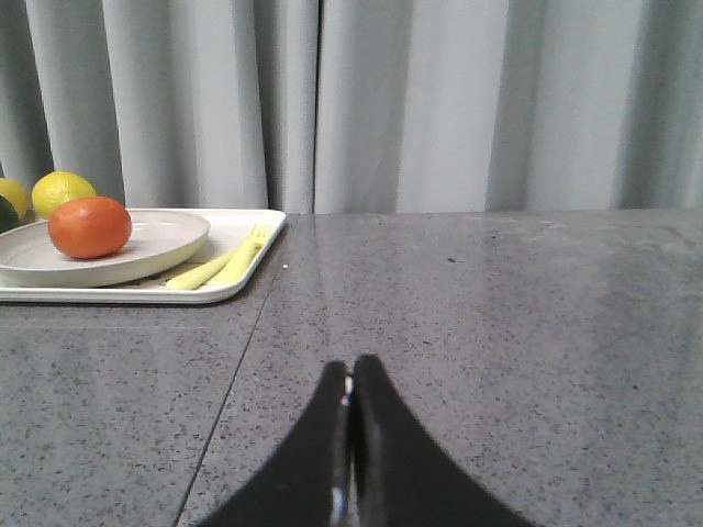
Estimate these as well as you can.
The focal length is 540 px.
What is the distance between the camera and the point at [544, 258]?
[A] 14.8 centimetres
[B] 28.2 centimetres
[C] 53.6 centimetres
[C] 53.6 centimetres
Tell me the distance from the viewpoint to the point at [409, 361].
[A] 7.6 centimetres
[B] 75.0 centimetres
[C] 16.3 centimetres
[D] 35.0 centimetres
[D] 35.0 centimetres
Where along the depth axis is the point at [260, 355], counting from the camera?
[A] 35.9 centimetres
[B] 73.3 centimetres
[A] 35.9 centimetres
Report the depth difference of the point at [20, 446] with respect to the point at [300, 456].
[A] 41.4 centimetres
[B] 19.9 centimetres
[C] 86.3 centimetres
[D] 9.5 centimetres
[B] 19.9 centimetres
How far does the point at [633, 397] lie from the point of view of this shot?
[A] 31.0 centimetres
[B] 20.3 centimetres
[A] 31.0 centimetres
